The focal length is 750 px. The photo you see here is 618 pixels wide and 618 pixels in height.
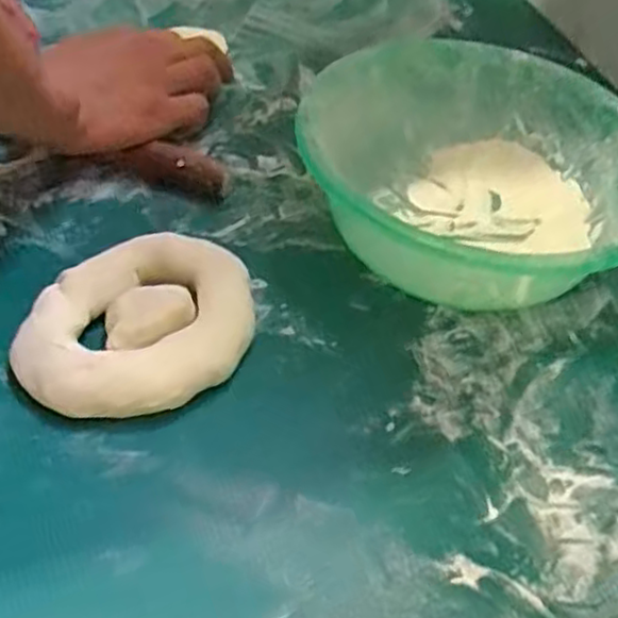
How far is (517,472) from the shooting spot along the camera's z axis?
1.307 feet

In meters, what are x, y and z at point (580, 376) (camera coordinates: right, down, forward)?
(0.161, 0.040, 0.448)

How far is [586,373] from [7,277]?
1.168 feet

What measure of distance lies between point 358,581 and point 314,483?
5.5 cm

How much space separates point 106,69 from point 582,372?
36.2cm

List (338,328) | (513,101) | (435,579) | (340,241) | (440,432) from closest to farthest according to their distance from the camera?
1. (435,579)
2. (440,432)
3. (338,328)
4. (340,241)
5. (513,101)

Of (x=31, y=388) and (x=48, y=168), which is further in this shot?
(x=48, y=168)

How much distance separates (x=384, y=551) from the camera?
360 millimetres

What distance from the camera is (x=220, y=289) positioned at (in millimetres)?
430

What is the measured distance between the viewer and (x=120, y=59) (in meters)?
0.506

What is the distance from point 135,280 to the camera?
0.434 m

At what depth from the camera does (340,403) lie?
416 mm

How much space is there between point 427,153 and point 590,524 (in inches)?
12.37

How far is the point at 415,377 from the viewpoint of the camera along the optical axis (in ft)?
1.426

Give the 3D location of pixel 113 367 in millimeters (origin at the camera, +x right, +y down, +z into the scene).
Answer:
(-101, 30, 384)

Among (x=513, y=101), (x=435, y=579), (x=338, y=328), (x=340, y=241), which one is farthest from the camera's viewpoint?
(x=513, y=101)

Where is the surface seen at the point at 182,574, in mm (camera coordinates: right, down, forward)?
(-59, 123, 343)

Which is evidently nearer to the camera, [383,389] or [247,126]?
[383,389]

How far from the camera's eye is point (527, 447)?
410 millimetres

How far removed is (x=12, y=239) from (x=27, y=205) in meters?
0.032

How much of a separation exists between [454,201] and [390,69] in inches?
4.18

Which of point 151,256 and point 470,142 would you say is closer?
point 151,256

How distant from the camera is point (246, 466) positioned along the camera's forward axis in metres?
0.384
